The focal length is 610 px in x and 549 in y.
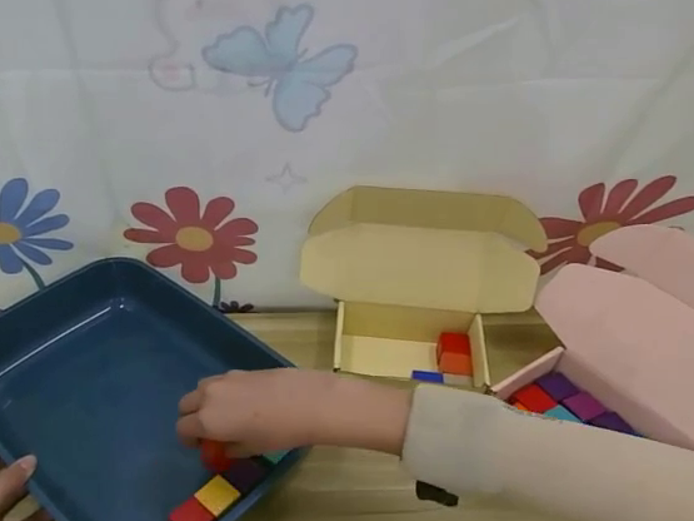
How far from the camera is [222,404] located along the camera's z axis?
0.44m

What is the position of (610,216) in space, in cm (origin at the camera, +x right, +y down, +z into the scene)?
(26.3, -4.9, 67.1)

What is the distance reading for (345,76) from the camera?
1.712 ft

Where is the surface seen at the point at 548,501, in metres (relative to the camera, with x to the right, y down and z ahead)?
(0.119, 0.159, 0.385)

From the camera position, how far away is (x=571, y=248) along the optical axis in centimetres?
69.4

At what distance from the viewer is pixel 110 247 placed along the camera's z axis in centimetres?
66.9

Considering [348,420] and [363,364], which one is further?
[363,364]

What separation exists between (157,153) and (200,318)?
199 millimetres

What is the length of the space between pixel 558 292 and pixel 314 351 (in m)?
0.26

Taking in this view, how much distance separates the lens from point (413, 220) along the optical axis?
2.075ft

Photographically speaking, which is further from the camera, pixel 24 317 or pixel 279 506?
pixel 24 317

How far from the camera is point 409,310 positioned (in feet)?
2.26

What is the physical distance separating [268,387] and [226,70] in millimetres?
291

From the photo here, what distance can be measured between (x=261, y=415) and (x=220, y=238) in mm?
292

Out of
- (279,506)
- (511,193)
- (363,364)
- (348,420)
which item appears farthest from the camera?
(363,364)

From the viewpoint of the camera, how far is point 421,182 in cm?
61.3

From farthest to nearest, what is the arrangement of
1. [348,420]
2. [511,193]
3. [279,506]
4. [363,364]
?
[363,364], [511,193], [279,506], [348,420]

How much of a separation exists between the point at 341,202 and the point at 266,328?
0.672 ft

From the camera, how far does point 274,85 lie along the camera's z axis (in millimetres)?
523

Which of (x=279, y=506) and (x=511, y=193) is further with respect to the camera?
(x=511, y=193)

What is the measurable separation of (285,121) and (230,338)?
24.8 centimetres

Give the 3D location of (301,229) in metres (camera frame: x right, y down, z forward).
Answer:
(-0.049, -0.036, 0.650)

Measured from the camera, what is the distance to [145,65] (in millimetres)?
499
